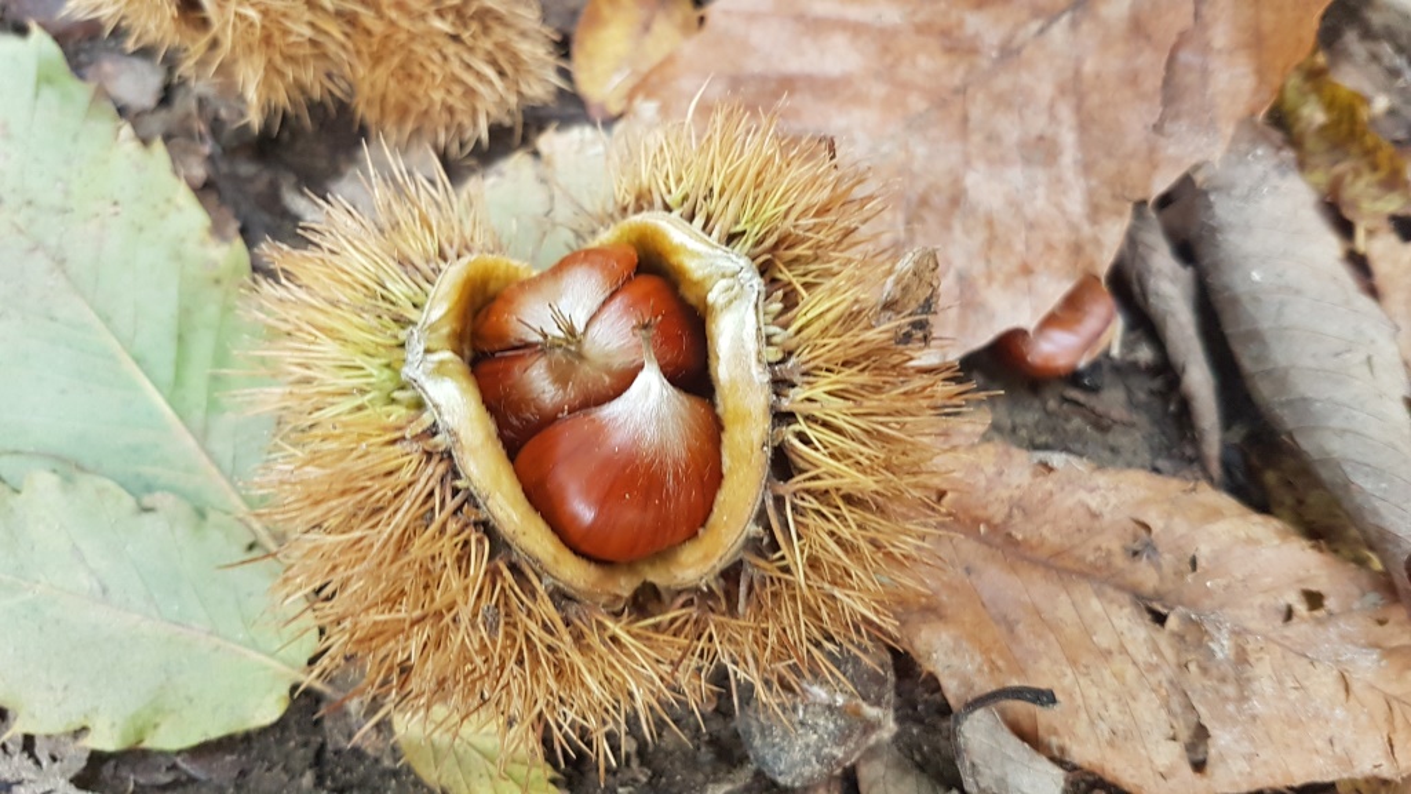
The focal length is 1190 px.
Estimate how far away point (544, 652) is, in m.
0.138
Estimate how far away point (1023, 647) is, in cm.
16.3
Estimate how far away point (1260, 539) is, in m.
0.166
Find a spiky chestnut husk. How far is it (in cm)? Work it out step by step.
Location: (514, 603)
Edge pixels: (266, 517), (959, 388)
Apparent size = sqrt((959 - 266)^2 + (517 - 388)^2) = 705 px
Physical size ≈ 8.4 cm
Distance = focal length * physical size / apparent size = 1190 * 8.4 / 705 = 14.2 cm
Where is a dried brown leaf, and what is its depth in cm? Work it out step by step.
Location: (1176, 326)
Edge pixels: (1136, 207), (1218, 480)
Apparent size = sqrt((1218 - 1136)^2 + (480 - 207)^2) = 285 px
Physical size ≈ 4.5 cm
Distance = focal length * physical size / apparent size = 1190 * 4.5 / 285 = 18.8 cm
